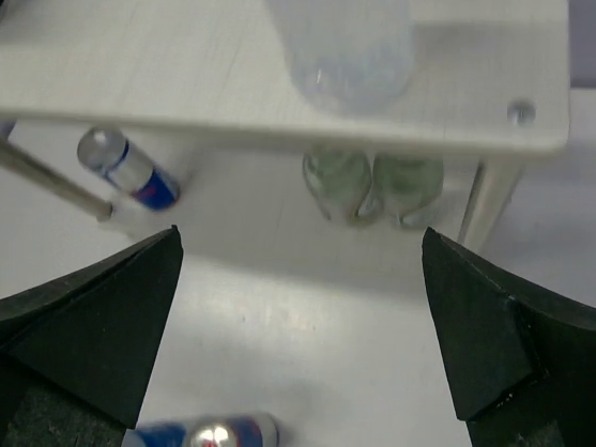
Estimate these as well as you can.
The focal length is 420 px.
**Question:** How big is the can @ column 107, row 153 along its longest side? Report lengths in centimetres. Round it. Number only.
**Answer:** 14

**Question:** width of the can @ column 107, row 153? Report lengths in centimetres. Round it. Number only.
**Answer:** 5

**Question:** Can you measure the leg @ column 497, row 176 to the can @ column 107, row 153? Report lengths in centimetres. Round it. Number only.
**Answer:** 38

**Question:** Find the distance between the leg @ column 497, row 176 and the camera. Report lengths in centimetres. Round it. Number only.
**Answer:** 24

